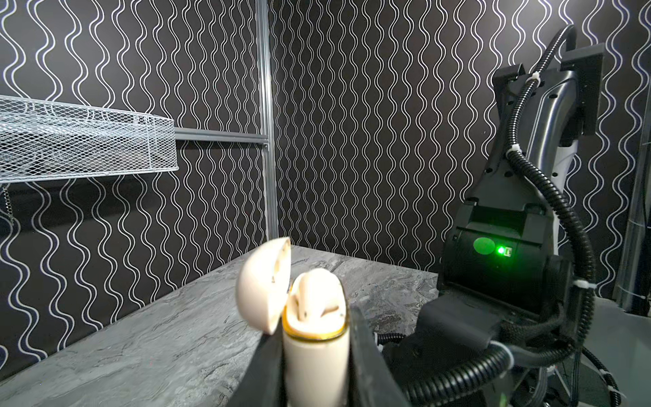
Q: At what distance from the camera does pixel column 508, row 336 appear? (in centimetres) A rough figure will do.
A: Looks like 15cm.
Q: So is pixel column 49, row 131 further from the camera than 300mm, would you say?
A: yep
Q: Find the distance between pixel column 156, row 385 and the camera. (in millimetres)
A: I'd estimate 356mm.
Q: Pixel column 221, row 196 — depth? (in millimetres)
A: I'd say 779mm.
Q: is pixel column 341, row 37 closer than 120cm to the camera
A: yep
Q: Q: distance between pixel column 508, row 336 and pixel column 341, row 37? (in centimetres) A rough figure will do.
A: approx 82cm
